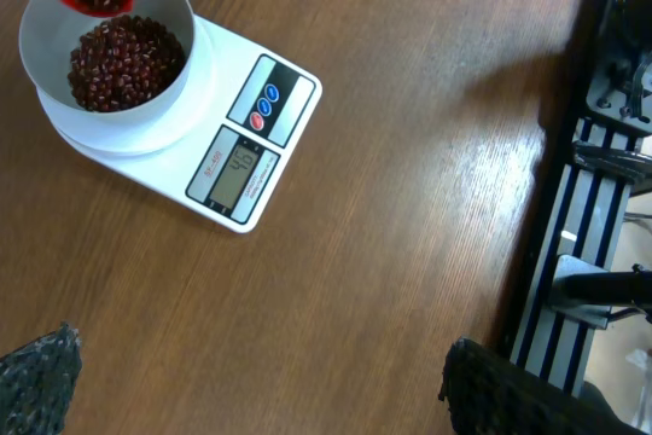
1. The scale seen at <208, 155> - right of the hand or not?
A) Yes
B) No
B) No
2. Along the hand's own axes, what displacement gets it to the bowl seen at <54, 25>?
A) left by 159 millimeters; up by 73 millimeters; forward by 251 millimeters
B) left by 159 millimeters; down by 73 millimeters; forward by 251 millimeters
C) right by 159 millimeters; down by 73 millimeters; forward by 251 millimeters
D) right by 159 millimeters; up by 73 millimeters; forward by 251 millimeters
A) left by 159 millimeters; up by 73 millimeters; forward by 251 millimeters
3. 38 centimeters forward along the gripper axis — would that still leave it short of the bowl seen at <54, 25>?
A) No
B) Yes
A) No
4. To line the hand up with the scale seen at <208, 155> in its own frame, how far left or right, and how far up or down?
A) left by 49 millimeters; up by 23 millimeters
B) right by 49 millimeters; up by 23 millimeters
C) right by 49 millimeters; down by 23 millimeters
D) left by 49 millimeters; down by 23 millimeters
D) left by 49 millimeters; down by 23 millimeters
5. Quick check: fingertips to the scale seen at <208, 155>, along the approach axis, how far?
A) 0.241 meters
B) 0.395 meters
A) 0.241 meters
